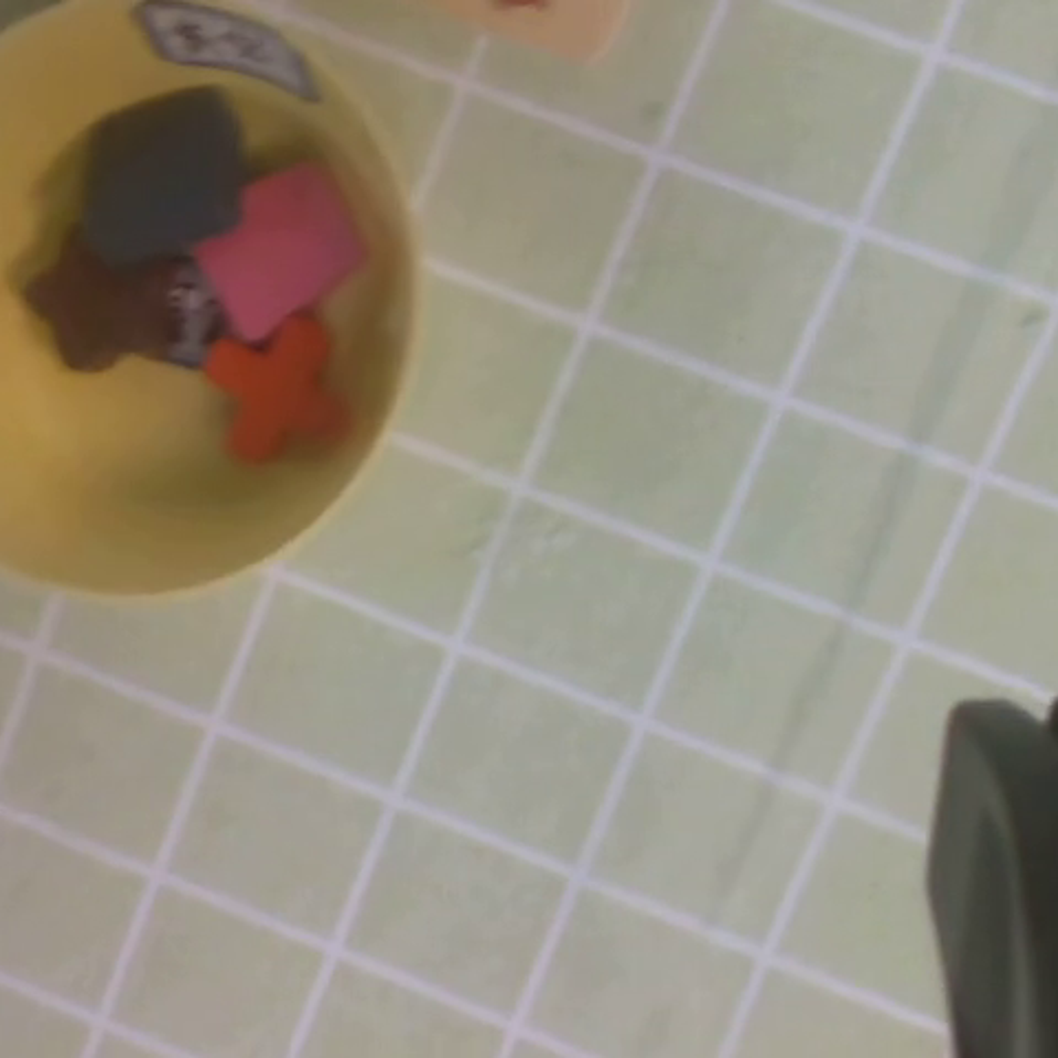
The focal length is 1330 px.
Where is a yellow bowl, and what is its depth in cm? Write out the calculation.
Location: (93, 483)
Endpoints: (49, 583), (205, 66)
Size in pixels = √((205 - 49)² + (583 - 66)²) = 540 px
Physical size ≈ 11.9 cm
Depth = focal length × physical size / size in pixels = 1330 × 11.9 / 540 = 29.3 cm
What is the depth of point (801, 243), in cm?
30.0
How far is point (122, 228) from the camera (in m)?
0.29
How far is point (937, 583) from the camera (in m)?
0.30
